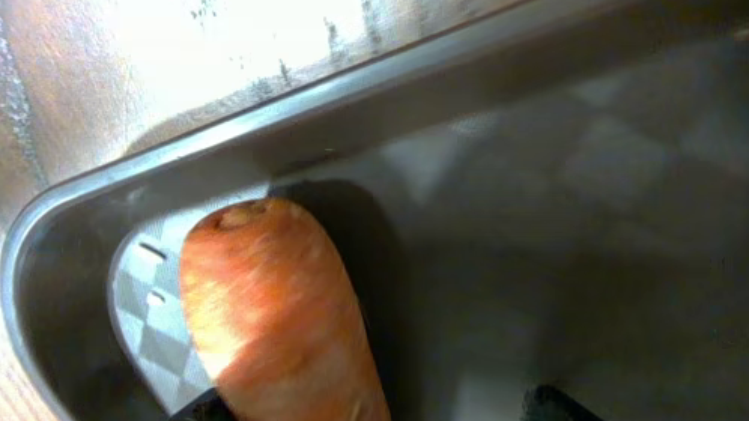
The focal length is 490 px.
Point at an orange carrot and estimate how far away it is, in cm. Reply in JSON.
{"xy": [271, 305], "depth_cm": 7.6}
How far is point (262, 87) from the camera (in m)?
0.085
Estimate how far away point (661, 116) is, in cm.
7.0
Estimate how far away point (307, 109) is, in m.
0.076
